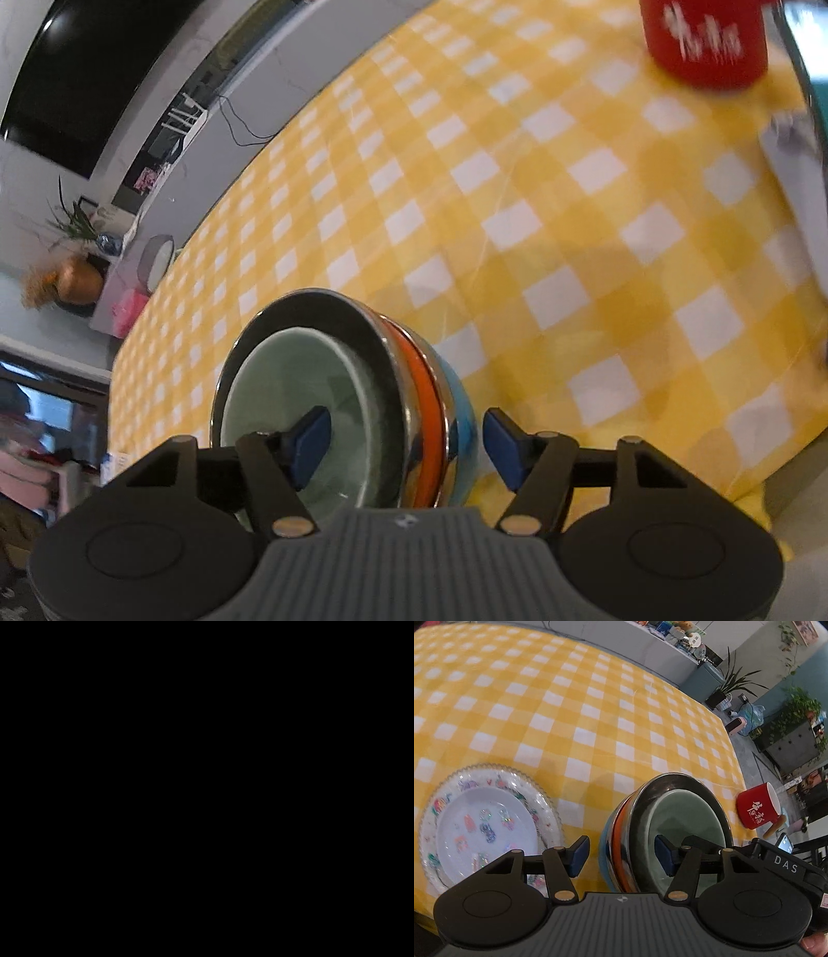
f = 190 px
Operator: Roughly how far is the checked tablecloth at (569, 711) from point (572, 704) in the actual scene? Tell me briefly.
Robot: approx 0.7 inches
Operator: 20 inches: is the checked tablecloth at (569, 711) farther than that from the camera? Answer yes or no.
Robot: No.
Operator: Range to point (520, 644)? Tell me briefly.
Robot: Estimated at 10.7 inches.
Operator: Looking at this photo, is point (772, 707) or point (508, 881) farther from where the picture was taken? Tell me briefly.
Robot: Point (772, 707), I'd say.
